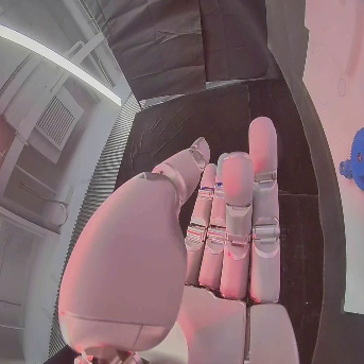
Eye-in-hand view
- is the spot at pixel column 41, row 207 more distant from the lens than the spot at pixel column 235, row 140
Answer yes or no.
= yes
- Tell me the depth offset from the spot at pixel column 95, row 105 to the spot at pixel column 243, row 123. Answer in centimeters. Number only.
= -89.3
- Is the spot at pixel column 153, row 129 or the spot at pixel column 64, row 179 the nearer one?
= spot at pixel column 153, row 129
